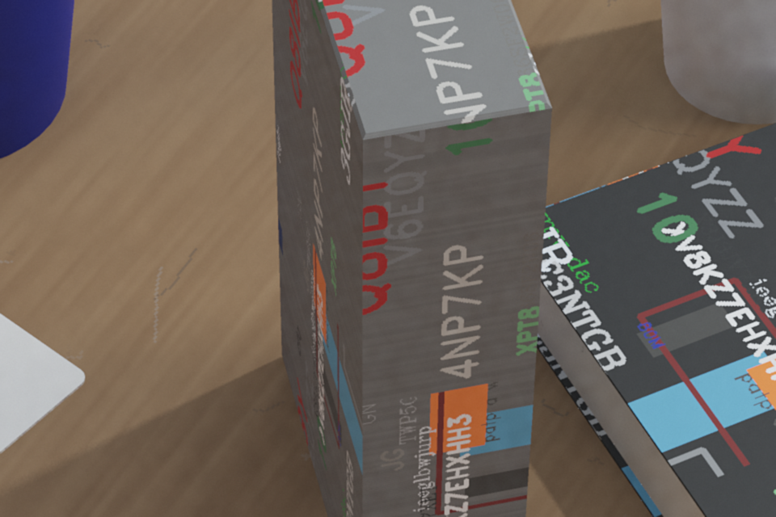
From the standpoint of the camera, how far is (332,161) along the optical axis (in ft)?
2.198

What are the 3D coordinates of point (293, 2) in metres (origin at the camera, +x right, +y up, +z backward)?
(-0.020, 0.055, -0.687)

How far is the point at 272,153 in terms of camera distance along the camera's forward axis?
0.858 m

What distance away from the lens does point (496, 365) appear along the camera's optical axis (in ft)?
2.259

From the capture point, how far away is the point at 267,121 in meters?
0.866

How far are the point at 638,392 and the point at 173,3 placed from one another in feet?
0.666

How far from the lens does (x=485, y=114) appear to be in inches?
24.81

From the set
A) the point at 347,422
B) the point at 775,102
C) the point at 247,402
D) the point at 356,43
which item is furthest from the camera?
the point at 775,102

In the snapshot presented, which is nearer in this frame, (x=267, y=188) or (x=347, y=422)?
(x=347, y=422)

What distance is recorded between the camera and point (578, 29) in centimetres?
89.1

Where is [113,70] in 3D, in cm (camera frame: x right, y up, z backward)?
(-7.5, 5.2, -87.9)

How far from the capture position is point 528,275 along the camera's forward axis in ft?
2.195

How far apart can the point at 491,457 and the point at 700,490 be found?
63 mm

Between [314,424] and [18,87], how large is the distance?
132 mm

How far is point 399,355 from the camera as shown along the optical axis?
0.678 m

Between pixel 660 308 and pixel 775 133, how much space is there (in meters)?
0.069

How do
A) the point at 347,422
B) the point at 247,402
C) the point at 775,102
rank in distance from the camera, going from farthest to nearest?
the point at 775,102
the point at 247,402
the point at 347,422

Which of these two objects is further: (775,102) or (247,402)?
(775,102)

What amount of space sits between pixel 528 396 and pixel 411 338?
3.7 cm

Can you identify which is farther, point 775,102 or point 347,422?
point 775,102

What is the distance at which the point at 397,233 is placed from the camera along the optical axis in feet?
2.130

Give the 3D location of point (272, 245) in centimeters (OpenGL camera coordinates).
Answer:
(-3.0, 0.3, -83.6)

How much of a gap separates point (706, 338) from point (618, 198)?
50 mm
